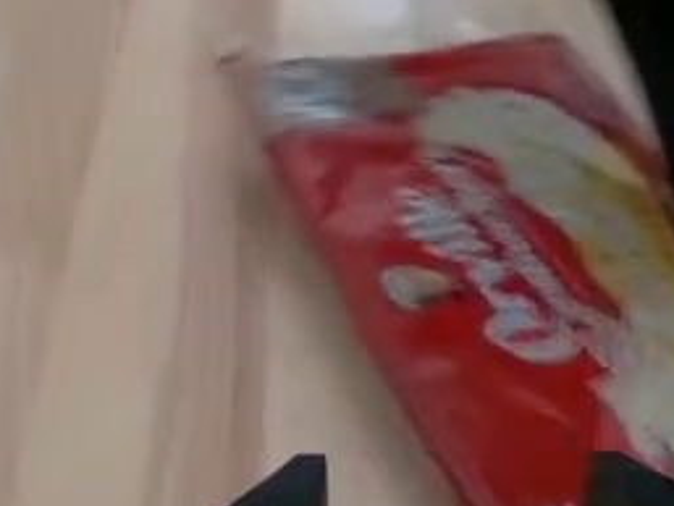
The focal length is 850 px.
From the camera's viewpoint, the farther of pixel (504, 494) and pixel (394, 426) is pixel (394, 426).
Seen from the camera, the bag @ (578, 310) lies at a depth of 177 mm.
The image puts pixel (260, 129) at a depth of 226 mm.
Of pixel (11, 370) and pixel (308, 142), the camera is closer to pixel (11, 370).
The estimated depth of pixel (323, 150) from the camera is 207 mm.
